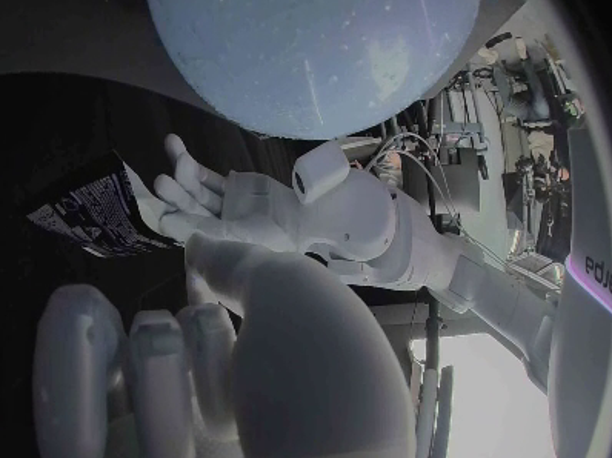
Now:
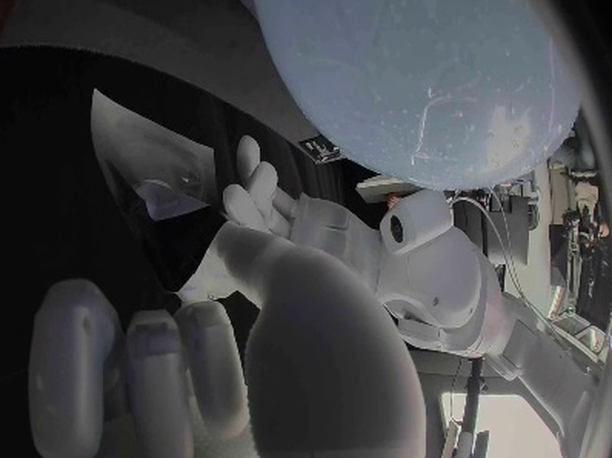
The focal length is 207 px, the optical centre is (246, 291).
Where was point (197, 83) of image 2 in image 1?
[130, 82]
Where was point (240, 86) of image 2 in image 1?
[171, 78]
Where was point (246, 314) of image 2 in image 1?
hidden
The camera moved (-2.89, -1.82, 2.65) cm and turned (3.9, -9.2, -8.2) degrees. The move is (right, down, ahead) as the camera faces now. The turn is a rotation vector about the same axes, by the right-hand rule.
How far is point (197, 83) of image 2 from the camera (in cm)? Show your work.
Same point in image 1: (130, 82)
Lens distortion: too large to triangulate
Estimated depth ≈ 22.9 cm
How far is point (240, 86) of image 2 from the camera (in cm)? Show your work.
Same point in image 1: (171, 78)
Lens distortion: too large to triangulate
Estimated depth ≈ 25.1 cm
